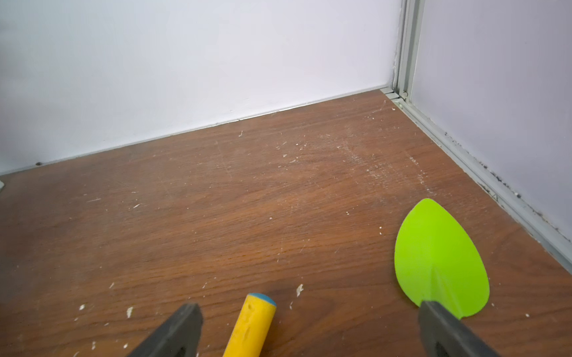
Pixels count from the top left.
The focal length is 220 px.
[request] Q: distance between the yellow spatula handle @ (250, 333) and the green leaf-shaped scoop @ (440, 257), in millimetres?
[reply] They're about 191 mm apart.
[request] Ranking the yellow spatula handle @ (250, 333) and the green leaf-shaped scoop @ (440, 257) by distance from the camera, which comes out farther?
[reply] The green leaf-shaped scoop is further.
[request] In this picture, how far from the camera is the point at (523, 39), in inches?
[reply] Estimated at 9.7 in.
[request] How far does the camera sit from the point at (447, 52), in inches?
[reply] The depth is 14.4 in.
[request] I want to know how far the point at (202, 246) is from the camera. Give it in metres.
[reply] About 0.275 m from the camera.
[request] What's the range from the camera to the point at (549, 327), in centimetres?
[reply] Approximately 16.0 cm.
